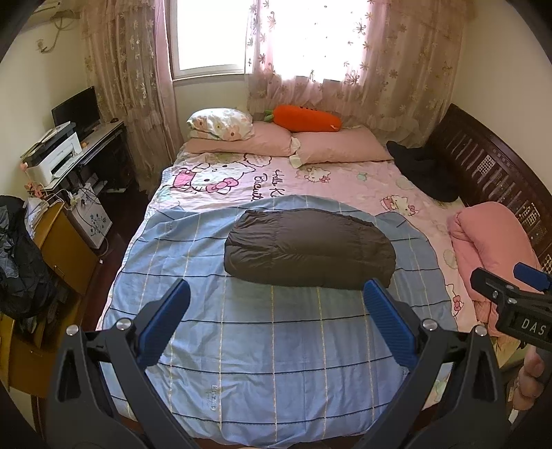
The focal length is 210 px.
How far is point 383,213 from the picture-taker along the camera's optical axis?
3.034ft

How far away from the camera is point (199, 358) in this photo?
48.6cm

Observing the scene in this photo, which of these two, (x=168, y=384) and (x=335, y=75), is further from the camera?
(x=335, y=75)

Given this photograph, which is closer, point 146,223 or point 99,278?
point 146,223

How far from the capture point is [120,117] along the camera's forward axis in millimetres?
1204

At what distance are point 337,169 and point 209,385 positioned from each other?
45.89 inches

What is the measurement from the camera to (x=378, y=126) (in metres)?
1.366

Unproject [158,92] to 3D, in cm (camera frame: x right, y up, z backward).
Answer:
(-83.9, 91.3, -112.1)

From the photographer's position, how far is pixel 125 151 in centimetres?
140.3

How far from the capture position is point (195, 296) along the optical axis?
2.021ft

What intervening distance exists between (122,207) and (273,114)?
147.0cm

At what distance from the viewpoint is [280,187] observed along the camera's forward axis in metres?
1.012

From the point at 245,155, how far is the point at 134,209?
3.689 feet

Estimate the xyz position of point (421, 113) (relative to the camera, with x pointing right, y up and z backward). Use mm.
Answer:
(1144, 858, -1231)

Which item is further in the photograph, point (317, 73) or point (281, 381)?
point (317, 73)

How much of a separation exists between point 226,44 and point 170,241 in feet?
4.419

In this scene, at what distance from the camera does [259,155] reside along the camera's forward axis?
3.985 feet

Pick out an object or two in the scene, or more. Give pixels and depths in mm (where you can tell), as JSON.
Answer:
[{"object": "printer", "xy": [55, 155]}, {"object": "blue checked sheet", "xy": [276, 345], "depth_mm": 547}, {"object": "dark brown padded garment", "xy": [309, 252], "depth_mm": 633}]
